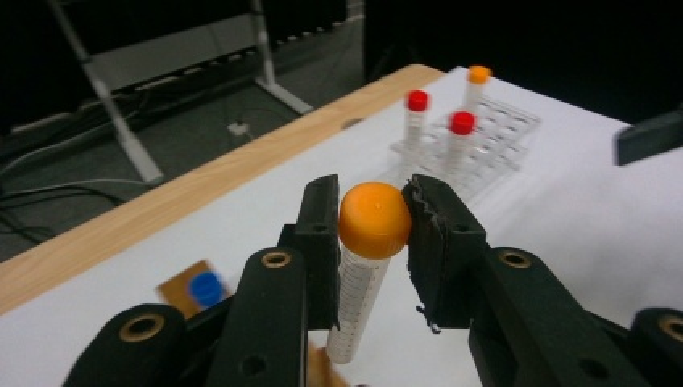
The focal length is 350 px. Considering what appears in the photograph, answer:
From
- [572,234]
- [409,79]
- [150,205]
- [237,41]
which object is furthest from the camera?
[237,41]

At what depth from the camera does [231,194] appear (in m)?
0.411

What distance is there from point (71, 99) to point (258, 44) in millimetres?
985

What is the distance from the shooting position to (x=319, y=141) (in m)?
0.519

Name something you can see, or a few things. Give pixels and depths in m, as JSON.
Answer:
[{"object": "orange-capped tube", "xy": [371, 220], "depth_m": 0.084}]

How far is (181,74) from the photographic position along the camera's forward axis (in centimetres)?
201.6

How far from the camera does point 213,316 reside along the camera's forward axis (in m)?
0.068

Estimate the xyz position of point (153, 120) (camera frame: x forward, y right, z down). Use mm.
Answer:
(1717, -926, -365)

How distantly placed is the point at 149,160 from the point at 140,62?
429 millimetres

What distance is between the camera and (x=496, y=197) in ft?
1.294

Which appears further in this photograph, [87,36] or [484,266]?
[87,36]

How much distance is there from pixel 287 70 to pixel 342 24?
0.810 meters

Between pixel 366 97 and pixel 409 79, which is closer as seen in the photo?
pixel 366 97

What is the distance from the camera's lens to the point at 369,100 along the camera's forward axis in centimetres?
60.1

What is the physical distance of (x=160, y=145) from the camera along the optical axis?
5.106ft

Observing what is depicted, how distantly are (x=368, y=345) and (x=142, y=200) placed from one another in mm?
334

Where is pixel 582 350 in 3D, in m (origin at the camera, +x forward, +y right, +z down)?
(0.049, 0.034, 0.022)

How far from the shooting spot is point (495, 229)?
360 mm
